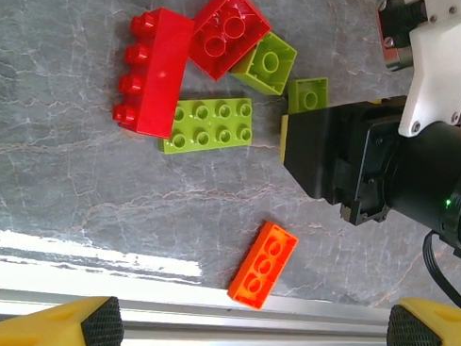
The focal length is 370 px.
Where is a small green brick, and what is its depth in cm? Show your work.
Position in the image: (307, 93)
Opposite edges: (288, 96), (327, 96)
Apparent size = 327 − 288 = 39 px
Physical size ≈ 2.9 cm
Depth = focal length × physical size ÷ apparent size = 370 × 2.9 ÷ 39 = 27.5 cm
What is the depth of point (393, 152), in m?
0.200
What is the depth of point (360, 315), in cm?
40.1
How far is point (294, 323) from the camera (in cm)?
34.4
